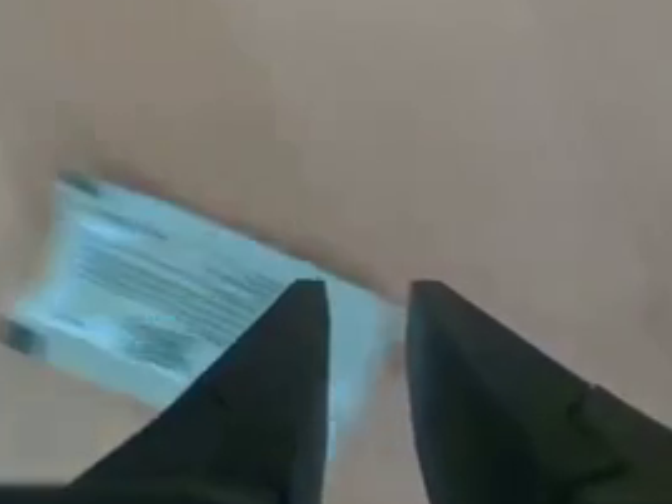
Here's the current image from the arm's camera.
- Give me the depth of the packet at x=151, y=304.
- 13.8 centimetres
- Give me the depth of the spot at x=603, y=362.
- 13.5 centimetres
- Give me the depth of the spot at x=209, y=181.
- 13.4 centimetres
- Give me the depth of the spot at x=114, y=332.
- 13.9 centimetres
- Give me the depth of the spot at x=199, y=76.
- 13.1 centimetres
